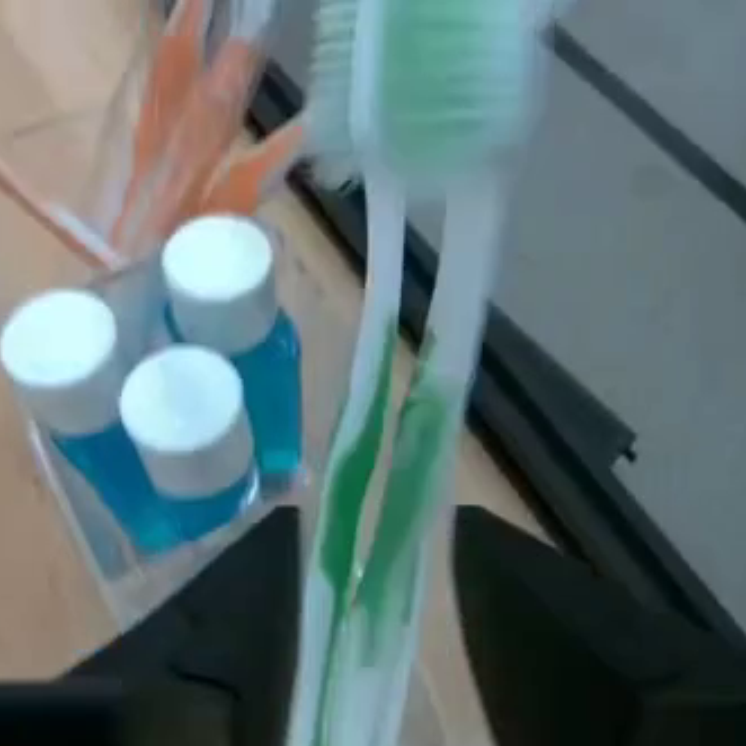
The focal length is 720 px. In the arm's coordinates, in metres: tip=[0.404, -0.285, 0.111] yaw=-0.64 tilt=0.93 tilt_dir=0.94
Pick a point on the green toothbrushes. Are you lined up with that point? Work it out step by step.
Green toothbrushes: pixel (384, 339)
Spot straight below the gripper: (347, 681)
Offset right in the image ~ 0.002 m
Offset up in the image ~ 0.029 m
Image right, in the arm's axes = (cos(yaw), sin(yaw)) = (cos(-0.64), sin(-0.64)) = (0.802, -0.597)
Image up, in the arm's axes = (-sin(yaw), cos(yaw)) = (0.597, 0.802)
Move = offset right * image right + offset up * image up = 0.002 * (0.802, -0.597) + 0.029 * (0.597, 0.802) = (0.019, 0.022) m
New position = tip + move = (0.404, -0.285) + (0.019, 0.022) = (0.423, -0.263) m
Length of the move = sqrt(0.019**2 + 0.022**2) = 0.029 m
Lined up (within 0.02 m)? 0.029 >= 0.02, so no
